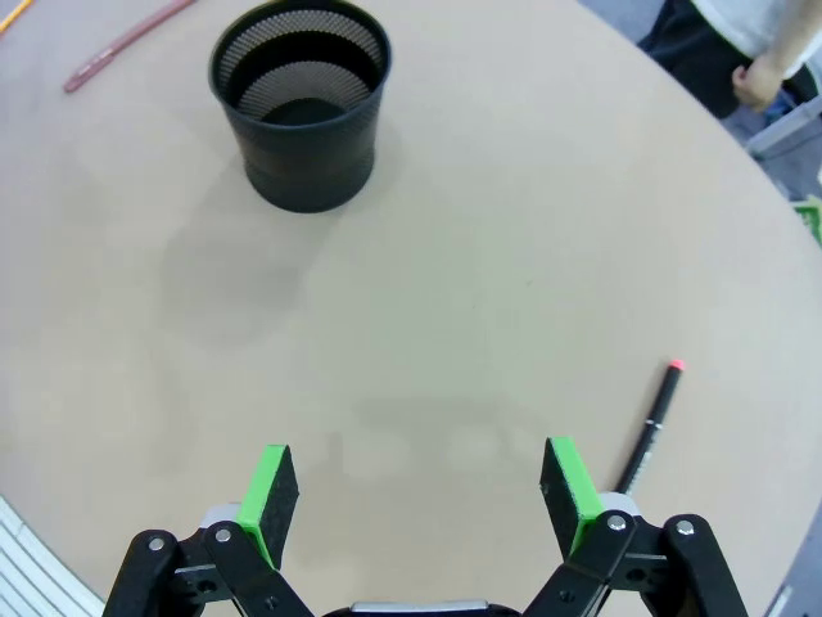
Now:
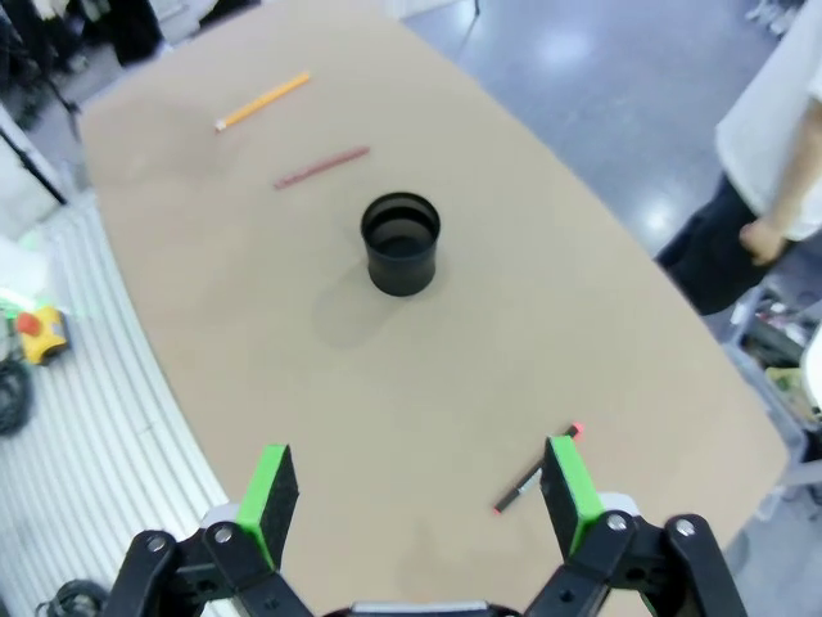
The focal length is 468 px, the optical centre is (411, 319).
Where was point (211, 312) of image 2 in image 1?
[6, 345]
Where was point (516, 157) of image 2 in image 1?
out of view
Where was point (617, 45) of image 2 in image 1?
out of view
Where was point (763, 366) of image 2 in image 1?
hidden
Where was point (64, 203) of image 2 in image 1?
out of view
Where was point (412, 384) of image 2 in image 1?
[392, 377]
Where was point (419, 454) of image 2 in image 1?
[442, 498]
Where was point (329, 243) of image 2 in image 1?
[166, 152]
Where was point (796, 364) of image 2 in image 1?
hidden
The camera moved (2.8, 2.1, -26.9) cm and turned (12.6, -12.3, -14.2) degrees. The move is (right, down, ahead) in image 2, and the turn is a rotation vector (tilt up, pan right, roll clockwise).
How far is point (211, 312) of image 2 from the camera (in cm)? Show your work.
Same point in image 1: (6, 345)
Lens distortion: too large to triangulate
Depth ≈ 54.8 cm
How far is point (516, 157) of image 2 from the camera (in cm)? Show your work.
Same point in image 1: out of view, so can't triangulate
Depth ≈ 62.8 cm
